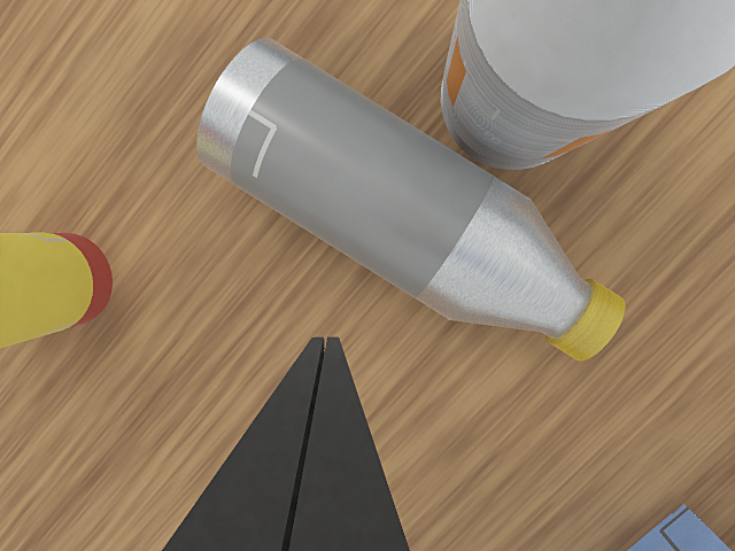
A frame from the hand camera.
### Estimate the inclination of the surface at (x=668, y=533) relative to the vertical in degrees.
0

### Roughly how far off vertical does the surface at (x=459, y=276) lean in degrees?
68

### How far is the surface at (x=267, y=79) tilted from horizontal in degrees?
24

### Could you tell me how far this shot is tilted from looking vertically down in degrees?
7

